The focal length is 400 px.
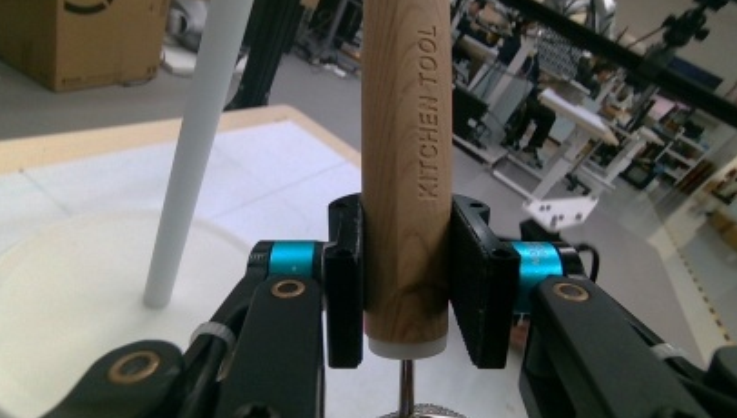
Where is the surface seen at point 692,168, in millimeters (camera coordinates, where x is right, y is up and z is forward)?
(4219, 532, 5106)

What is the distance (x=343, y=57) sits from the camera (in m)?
3.730

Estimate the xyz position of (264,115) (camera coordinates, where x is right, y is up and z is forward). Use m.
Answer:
(-0.183, 0.164, 0.692)

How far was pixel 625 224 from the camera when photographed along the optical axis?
4.092 metres

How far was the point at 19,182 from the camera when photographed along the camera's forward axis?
13.16 inches

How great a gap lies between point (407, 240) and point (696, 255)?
209.33 inches

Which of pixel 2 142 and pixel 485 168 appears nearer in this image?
pixel 2 142

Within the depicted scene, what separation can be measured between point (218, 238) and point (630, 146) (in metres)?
5.214

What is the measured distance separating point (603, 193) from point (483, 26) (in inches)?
97.02

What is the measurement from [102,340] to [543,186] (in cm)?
310.1

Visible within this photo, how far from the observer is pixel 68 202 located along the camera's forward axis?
0.342 meters

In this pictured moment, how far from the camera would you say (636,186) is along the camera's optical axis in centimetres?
545.4

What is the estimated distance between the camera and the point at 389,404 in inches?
13.02

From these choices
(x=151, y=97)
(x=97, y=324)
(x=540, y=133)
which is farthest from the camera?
(x=540, y=133)

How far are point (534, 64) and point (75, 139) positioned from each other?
11.520ft

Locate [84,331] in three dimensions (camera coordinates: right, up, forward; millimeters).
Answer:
(-187, -81, 255)

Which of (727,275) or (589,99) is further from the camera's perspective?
(727,275)

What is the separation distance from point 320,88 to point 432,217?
3.066 metres

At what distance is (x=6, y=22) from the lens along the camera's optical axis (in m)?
1.428

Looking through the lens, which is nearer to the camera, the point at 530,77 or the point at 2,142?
the point at 2,142

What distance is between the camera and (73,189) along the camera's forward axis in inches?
13.98

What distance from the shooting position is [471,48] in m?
4.890

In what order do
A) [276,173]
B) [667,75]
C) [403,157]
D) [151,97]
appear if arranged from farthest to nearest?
1. [151,97]
2. [667,75]
3. [276,173]
4. [403,157]
